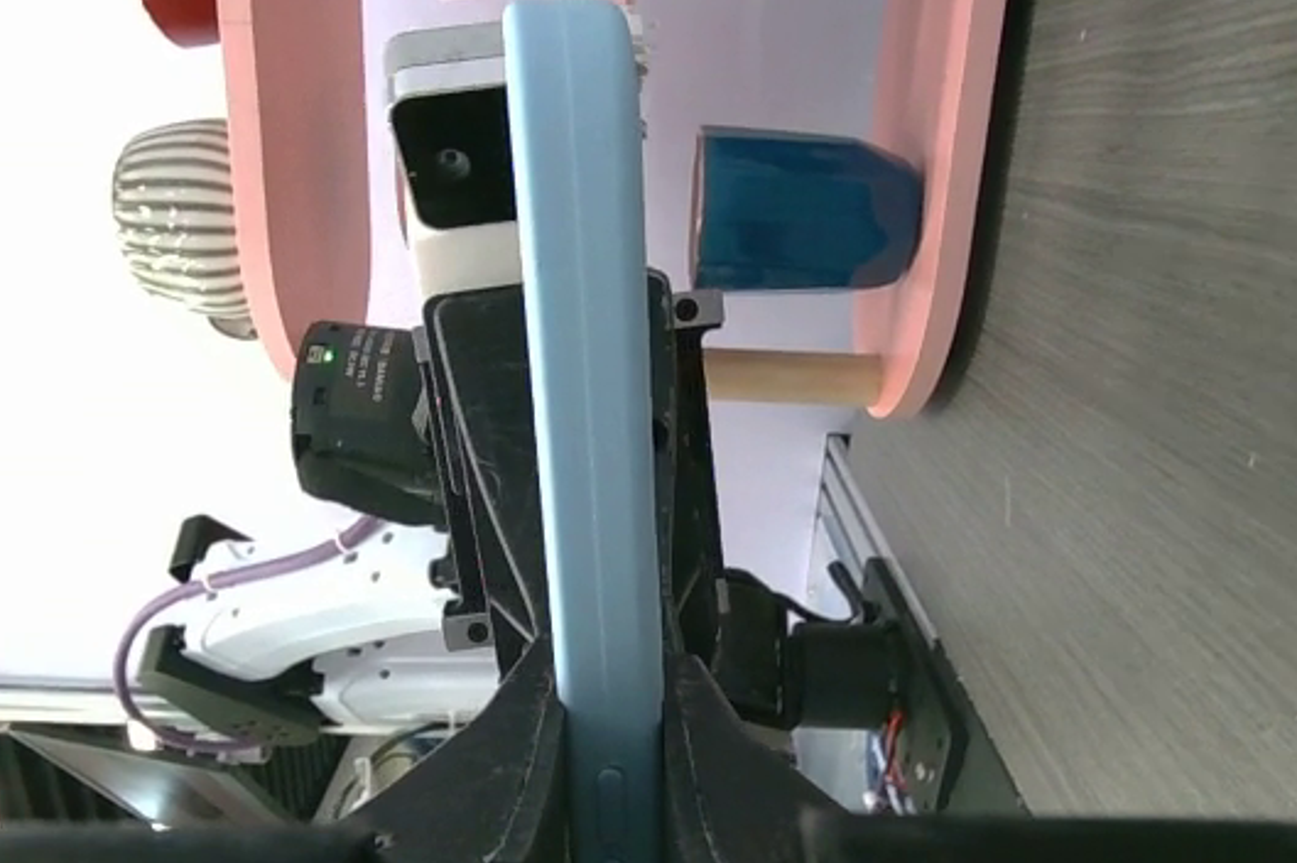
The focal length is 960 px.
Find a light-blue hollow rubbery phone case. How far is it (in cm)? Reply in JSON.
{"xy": [574, 126], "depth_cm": 8.8}
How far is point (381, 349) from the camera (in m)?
0.313
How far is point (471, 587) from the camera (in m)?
0.258
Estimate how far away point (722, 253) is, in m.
0.468
